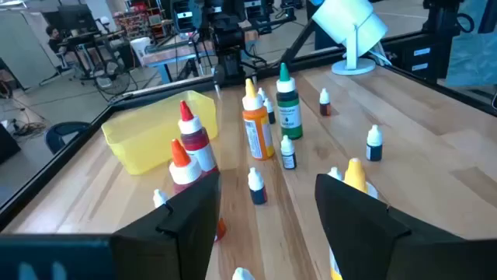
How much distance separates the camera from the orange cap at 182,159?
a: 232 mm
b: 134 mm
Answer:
a
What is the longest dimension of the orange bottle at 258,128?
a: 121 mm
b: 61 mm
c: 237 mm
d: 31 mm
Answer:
a
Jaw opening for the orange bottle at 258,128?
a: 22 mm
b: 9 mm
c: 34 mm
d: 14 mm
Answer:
c
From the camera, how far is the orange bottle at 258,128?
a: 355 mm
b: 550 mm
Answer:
a
